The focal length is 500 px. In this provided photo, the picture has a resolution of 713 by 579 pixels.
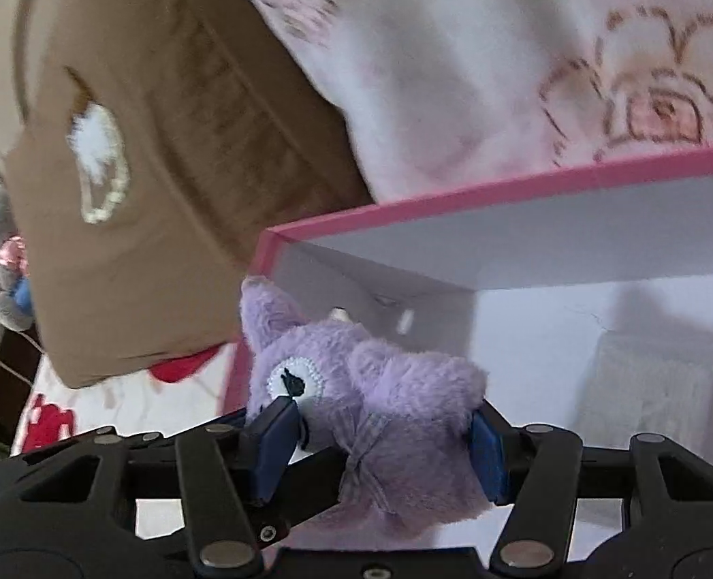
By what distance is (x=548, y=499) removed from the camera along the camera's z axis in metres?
0.069

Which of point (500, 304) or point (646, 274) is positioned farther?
point (500, 304)

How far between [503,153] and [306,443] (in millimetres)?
163

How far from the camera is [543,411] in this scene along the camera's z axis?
25.3 cm

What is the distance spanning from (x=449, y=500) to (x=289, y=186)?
9.29 inches

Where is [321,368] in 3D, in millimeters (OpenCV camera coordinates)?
(-10, 24, 149)

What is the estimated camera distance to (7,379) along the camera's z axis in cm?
114.7

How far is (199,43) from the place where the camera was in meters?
0.274

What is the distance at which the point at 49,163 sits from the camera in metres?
0.491

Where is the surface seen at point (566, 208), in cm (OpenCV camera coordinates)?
(8.6, -3.3, 19.4)

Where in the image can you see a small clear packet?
(648, 388)

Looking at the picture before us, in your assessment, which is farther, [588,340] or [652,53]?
[588,340]

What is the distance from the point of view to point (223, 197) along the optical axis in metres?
0.323

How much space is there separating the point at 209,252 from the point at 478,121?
8.59 inches

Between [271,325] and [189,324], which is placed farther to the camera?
[189,324]

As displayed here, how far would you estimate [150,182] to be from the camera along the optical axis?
0.343 metres

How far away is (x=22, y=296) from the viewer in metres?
1.044

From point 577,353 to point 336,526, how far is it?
17.3 centimetres
